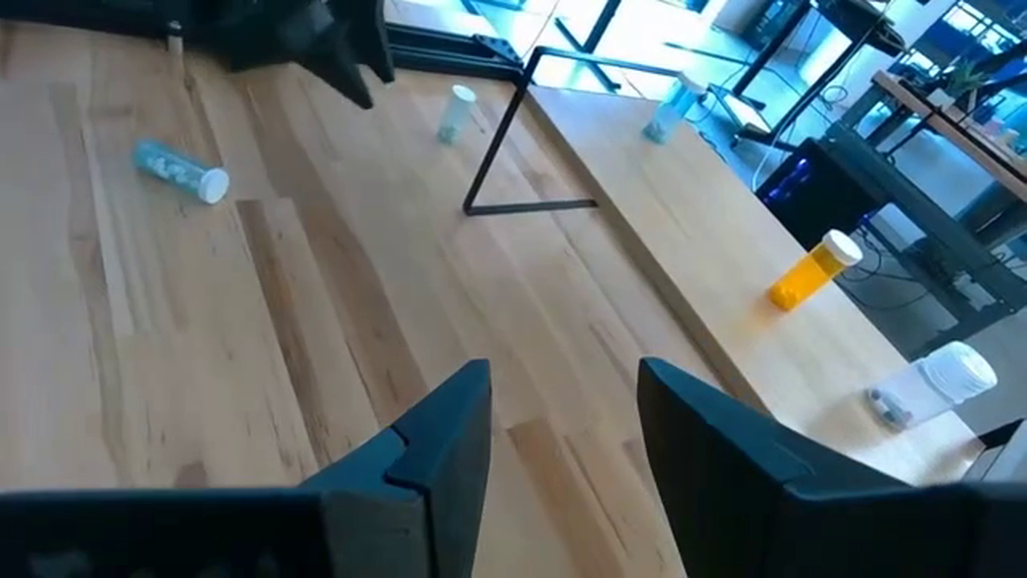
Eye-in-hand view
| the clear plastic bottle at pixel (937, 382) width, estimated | 33 mm |
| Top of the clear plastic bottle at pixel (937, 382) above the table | 207 mm |
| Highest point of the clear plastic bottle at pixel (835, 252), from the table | 207 mm |
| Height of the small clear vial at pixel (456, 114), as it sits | 58 mm |
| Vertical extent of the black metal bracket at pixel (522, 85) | 155 mm |
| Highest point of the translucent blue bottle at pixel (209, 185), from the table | 21 mm |
